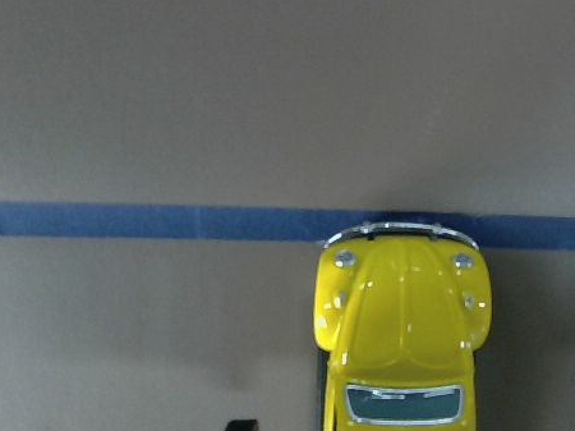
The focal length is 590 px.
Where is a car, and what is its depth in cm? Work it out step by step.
Position in the image: (399, 379)
Edge pixels: (326, 377), (474, 377)
Apparent size = 474 - 326 = 148 px
Real size: about 3.8 cm
Depth = focal length * real size / apparent size = 590 * 3.8 / 148 = 15.1 cm
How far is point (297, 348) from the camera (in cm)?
18.0
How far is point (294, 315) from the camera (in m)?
0.178
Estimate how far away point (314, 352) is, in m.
0.180
